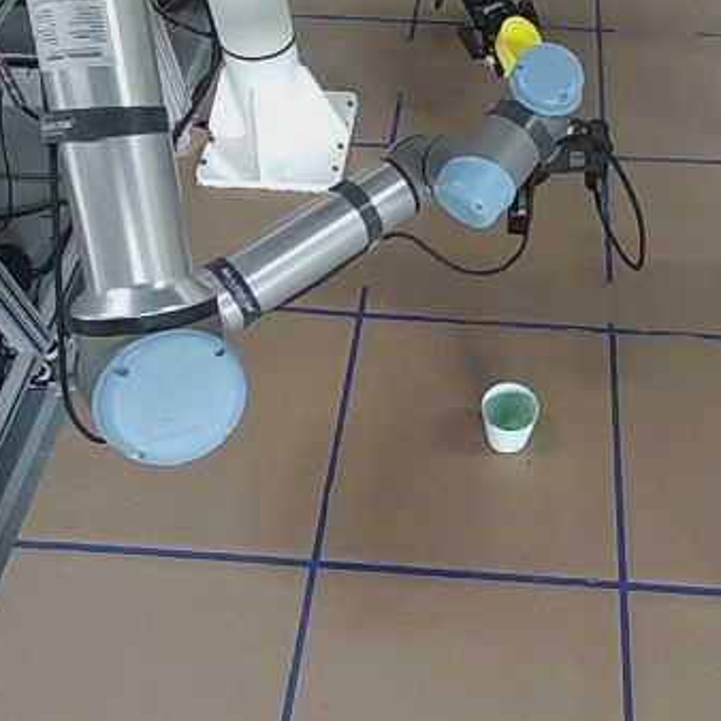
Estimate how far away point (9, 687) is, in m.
0.937
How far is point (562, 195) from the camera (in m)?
1.411
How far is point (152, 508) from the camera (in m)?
1.066
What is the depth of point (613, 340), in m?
1.231
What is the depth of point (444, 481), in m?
1.090
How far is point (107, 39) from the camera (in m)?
0.575
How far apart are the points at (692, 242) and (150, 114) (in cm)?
97.4
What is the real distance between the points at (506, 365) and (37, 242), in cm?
175.4
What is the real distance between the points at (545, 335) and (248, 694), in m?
0.646
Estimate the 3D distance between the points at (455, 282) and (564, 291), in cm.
17.8
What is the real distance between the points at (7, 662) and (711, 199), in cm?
126.8
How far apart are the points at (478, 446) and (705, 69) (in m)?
1.001
